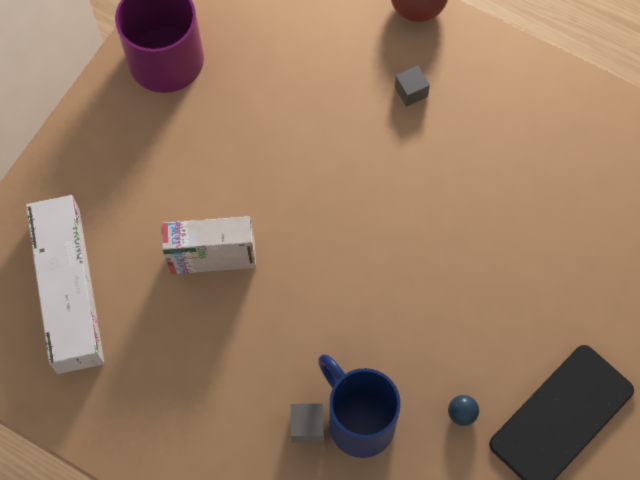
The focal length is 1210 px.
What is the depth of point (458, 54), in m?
1.36
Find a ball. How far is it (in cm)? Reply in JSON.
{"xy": [463, 410], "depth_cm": 118.4}
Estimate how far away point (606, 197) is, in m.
1.30
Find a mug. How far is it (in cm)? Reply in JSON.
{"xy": [360, 408], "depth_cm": 121.2}
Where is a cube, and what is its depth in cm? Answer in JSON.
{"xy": [307, 423], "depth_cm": 117.8}
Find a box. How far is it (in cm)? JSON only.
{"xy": [64, 285], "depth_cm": 122.1}
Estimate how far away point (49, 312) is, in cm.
121.1
